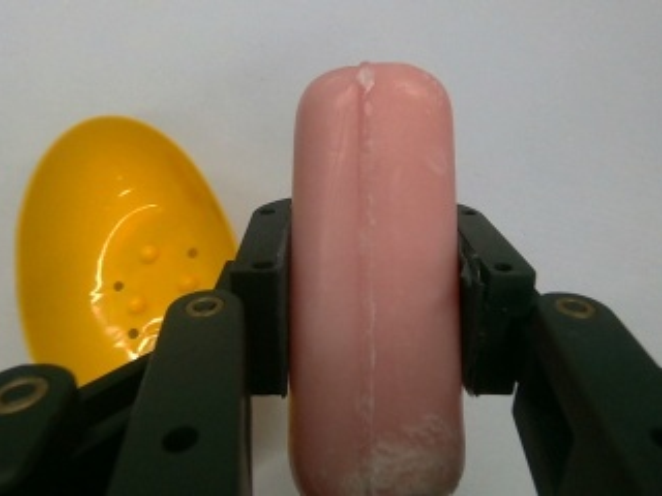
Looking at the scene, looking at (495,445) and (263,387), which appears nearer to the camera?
(263,387)

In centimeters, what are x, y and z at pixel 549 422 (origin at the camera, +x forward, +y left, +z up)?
(6.9, -3.4, -2.7)

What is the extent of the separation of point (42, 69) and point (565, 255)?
11.14 inches

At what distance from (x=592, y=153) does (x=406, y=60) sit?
0.112m

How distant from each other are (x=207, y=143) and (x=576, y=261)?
191 millimetres

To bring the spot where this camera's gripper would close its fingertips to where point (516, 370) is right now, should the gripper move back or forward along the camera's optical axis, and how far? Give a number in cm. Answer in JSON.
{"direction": "back", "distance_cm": 2.8}

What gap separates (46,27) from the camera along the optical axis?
0.242 metres

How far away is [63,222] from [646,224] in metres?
0.265

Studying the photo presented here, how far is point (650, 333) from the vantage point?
0.207m

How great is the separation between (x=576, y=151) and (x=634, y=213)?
0.140ft

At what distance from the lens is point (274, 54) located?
24.5 centimetres

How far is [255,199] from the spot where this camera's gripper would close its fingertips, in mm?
120

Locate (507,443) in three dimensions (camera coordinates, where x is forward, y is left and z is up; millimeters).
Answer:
(189, -75, -83)

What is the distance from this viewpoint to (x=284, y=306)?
82mm

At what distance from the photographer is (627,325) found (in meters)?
0.208

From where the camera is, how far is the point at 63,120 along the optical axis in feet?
0.741

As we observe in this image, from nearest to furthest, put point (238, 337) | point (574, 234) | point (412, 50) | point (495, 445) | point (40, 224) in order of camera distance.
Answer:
point (238, 337) → point (40, 224) → point (495, 445) → point (574, 234) → point (412, 50)

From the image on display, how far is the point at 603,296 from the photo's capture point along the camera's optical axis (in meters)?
0.212

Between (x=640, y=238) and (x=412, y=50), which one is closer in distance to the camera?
(x=640, y=238)

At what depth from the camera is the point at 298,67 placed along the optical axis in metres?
0.244

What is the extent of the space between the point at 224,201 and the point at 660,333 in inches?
8.49

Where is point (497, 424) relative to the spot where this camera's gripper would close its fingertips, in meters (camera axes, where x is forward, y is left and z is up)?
(0.084, -0.066, -0.081)

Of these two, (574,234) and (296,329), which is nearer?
(296,329)

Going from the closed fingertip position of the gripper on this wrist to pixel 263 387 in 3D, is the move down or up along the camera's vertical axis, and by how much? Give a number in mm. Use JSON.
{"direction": "down", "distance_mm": 30}

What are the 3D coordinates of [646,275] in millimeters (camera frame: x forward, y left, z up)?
(216, -154, -14)

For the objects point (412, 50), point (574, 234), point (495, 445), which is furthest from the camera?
point (412, 50)

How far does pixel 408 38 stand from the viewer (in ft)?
0.833
